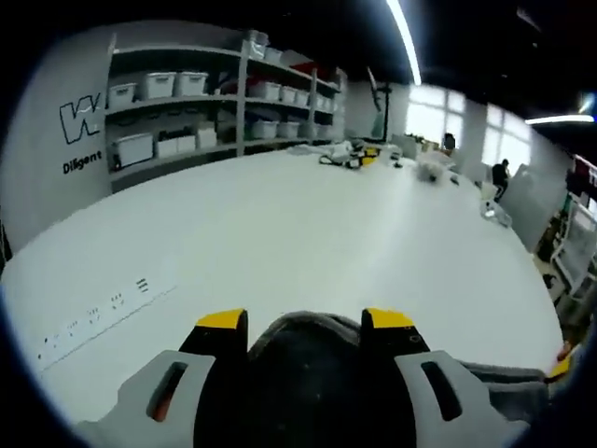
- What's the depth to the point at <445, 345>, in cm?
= 12
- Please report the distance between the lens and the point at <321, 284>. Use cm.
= 21
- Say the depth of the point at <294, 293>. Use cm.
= 19
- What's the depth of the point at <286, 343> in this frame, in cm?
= 11
